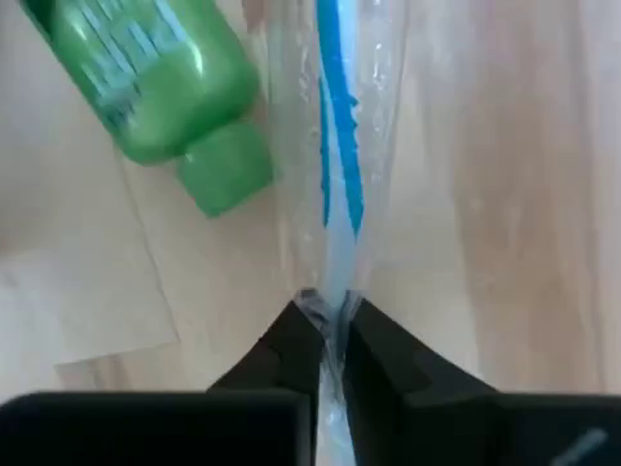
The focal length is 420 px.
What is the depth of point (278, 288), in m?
0.12
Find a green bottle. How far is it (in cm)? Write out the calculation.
Position in the image: (152, 53)
Edge pixels: (104, 120), (234, 34)
Size in the image = √((234 - 104)² + (120 - 34)²) = 156 px
Actual size ≈ 3.5 cm
Depth = focal length × actual size / size in the image = 420 × 3.5 / 156 = 9.4 cm
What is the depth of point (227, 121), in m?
0.10
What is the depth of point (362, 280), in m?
0.12
